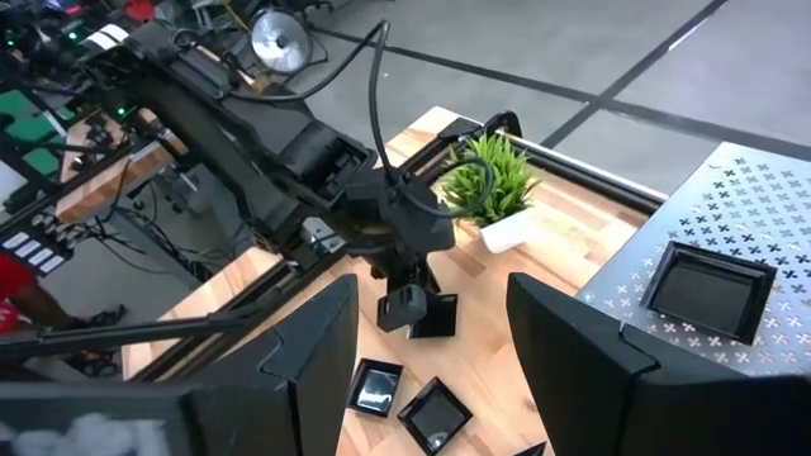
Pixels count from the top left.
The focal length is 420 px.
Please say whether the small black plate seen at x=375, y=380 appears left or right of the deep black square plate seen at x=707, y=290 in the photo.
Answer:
left
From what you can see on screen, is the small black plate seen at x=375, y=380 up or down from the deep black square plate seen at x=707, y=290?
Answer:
down
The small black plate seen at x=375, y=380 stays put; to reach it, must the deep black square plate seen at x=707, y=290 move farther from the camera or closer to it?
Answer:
farther
